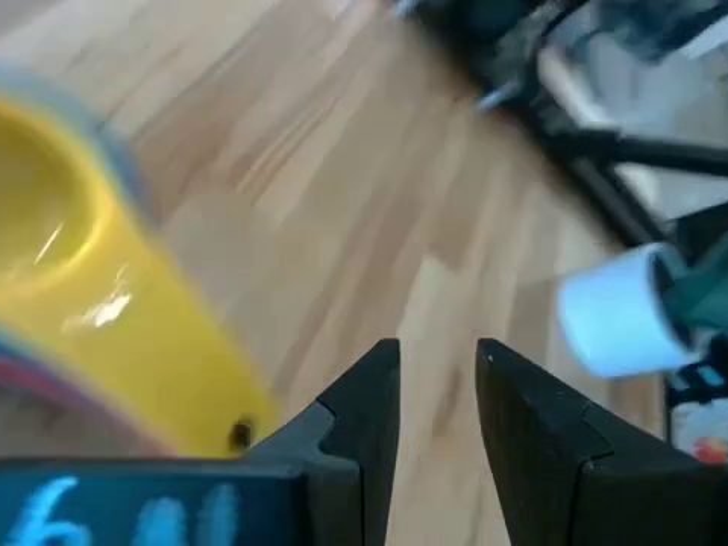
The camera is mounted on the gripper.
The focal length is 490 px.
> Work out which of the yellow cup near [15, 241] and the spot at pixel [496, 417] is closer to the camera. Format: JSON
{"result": "spot at pixel [496, 417]"}
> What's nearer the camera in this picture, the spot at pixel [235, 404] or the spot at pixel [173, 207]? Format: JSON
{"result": "spot at pixel [235, 404]"}
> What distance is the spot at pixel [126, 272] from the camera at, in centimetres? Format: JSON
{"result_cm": 14}
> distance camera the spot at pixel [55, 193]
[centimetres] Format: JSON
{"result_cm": 14}
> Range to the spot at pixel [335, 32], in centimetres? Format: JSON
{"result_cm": 34}
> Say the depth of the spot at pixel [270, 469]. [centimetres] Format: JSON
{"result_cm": 4}
